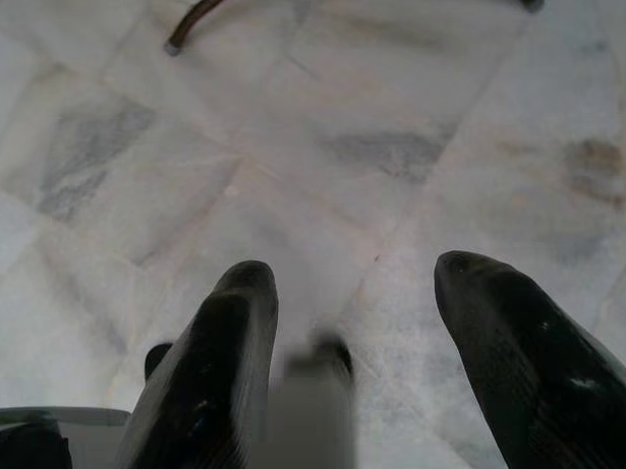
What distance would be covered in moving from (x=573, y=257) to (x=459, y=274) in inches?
25.18

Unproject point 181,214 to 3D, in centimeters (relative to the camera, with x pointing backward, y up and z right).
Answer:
(-69.0, 3.4, -21.9)

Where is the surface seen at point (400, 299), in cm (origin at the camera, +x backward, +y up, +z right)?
(-63.0, -10.0, 13.4)

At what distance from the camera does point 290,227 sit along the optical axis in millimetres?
665

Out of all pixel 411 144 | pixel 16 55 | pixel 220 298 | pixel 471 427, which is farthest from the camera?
pixel 16 55

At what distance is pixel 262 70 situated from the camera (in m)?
0.712

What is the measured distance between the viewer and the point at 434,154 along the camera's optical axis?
65.8cm

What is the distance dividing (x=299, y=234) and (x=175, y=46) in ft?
1.336

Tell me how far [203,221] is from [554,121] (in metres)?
0.589

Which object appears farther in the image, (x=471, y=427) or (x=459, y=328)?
(x=471, y=427)

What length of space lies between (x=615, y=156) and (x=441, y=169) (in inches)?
10.51

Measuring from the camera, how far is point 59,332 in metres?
0.687

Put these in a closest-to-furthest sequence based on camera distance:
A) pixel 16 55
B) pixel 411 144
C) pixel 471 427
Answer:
1. pixel 471 427
2. pixel 411 144
3. pixel 16 55

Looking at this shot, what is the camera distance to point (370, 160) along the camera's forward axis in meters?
0.667

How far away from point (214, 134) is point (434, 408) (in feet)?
1.828

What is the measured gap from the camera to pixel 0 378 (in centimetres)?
68.8

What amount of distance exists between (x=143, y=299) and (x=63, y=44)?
55.4cm

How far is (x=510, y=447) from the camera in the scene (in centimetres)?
7.1

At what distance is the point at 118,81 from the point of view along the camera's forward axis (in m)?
0.761

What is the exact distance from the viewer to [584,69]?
2.146 ft

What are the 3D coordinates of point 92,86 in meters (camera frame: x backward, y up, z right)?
(-0.770, 0.277, -0.414)

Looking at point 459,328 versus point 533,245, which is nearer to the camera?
point 459,328

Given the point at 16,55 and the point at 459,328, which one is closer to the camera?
the point at 459,328
